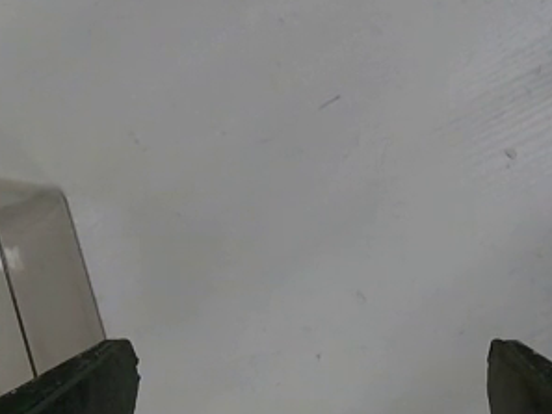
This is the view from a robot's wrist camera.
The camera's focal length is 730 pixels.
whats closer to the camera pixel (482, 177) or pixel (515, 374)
Pixel (515, 374).
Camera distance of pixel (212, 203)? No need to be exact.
Approx. 344mm.
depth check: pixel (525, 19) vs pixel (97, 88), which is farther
Pixel (97, 88).
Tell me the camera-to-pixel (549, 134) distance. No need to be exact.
Approx. 299mm.
